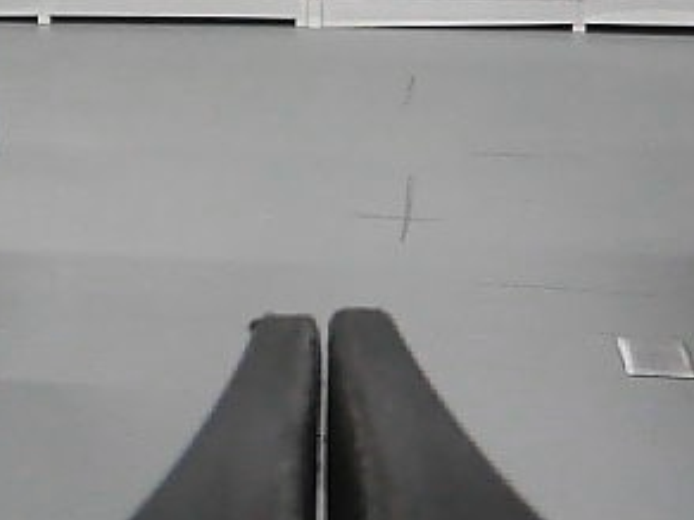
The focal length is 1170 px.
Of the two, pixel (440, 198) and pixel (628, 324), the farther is pixel (440, 198).
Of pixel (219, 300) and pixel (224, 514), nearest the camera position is pixel (224, 514).
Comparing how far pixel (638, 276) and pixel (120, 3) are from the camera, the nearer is pixel (638, 276).
